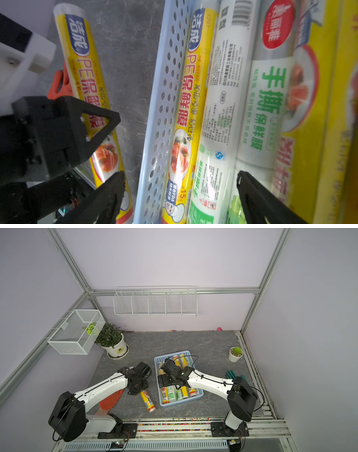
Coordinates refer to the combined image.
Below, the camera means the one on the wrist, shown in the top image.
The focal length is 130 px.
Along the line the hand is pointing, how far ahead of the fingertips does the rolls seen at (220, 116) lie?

6.2 centimetres.

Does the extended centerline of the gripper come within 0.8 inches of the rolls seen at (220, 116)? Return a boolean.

False

